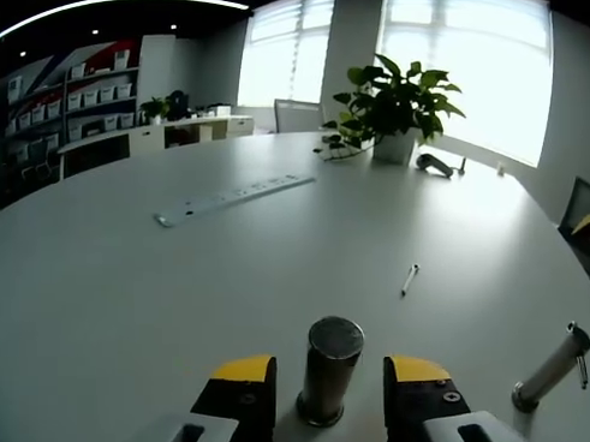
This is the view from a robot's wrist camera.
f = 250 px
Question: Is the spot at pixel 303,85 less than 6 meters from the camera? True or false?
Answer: True

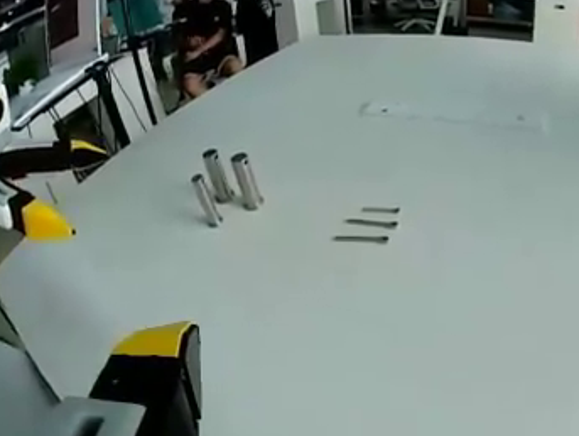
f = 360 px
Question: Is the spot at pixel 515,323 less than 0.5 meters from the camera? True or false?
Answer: True

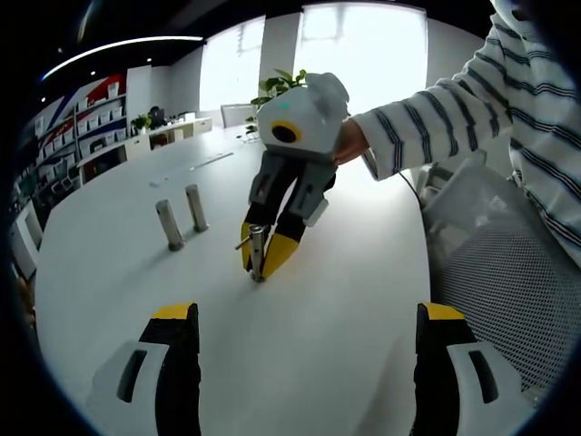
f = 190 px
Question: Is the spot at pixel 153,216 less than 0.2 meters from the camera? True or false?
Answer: False

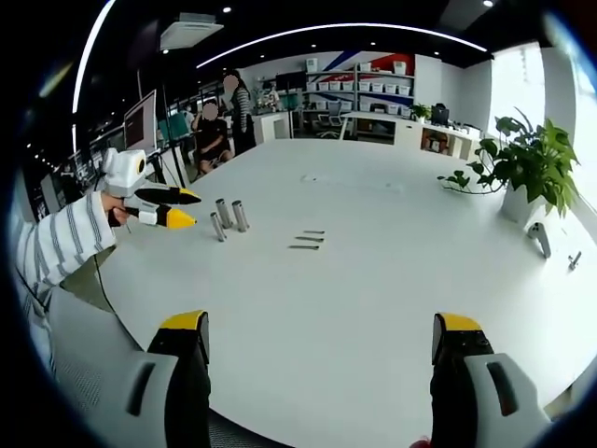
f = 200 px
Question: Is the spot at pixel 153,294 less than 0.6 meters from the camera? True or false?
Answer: True

